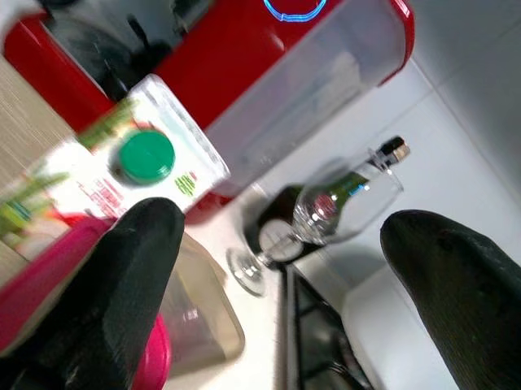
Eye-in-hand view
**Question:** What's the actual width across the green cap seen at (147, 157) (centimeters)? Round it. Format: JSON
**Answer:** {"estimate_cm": 3}

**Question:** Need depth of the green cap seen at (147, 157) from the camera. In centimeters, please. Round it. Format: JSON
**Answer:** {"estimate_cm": 17}

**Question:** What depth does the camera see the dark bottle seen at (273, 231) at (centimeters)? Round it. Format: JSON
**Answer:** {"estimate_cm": 42}

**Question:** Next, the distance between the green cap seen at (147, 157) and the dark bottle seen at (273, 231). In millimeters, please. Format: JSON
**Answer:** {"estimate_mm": 274}

